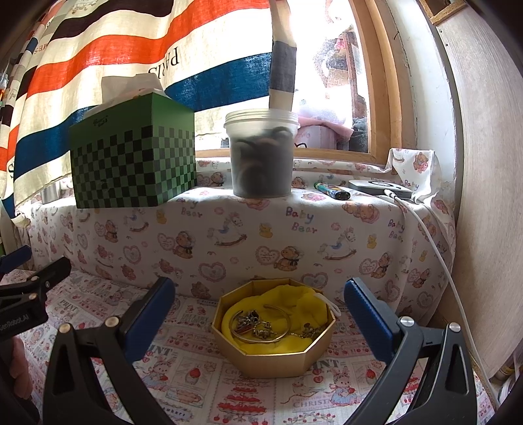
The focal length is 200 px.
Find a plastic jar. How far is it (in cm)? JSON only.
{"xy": [262, 136], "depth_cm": 20.9}
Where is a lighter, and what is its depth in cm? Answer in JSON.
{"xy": [336, 192], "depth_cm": 22.5}
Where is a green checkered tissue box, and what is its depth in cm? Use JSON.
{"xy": [133, 151], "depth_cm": 18.2}
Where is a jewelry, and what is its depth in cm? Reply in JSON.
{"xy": [249, 322], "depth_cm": 19.9}
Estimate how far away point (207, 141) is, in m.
0.354
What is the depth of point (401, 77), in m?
0.237
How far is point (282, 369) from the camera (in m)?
0.138
